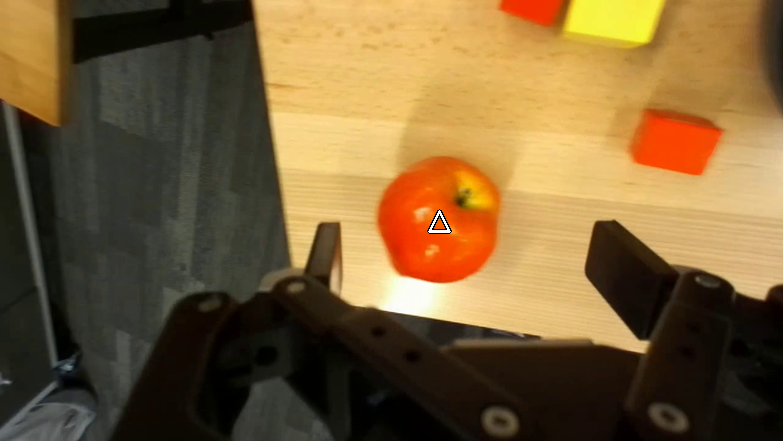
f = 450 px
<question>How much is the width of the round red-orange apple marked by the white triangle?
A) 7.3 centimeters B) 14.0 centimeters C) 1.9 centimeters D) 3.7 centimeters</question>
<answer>A</answer>
